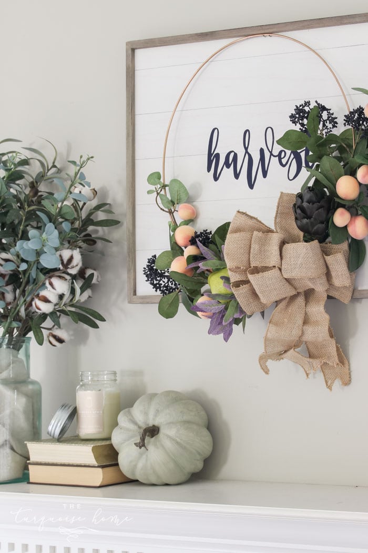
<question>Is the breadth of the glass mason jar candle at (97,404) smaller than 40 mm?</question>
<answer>no</answer>
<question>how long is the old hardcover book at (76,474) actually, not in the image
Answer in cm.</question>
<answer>18.4 cm</answer>
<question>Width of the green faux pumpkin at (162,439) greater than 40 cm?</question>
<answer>no</answer>
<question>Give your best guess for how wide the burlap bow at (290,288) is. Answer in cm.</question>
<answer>20.1 cm</answer>
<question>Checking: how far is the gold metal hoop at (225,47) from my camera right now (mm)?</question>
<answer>1963 mm</answer>
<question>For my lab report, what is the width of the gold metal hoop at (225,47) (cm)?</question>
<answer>31.6 cm</answer>
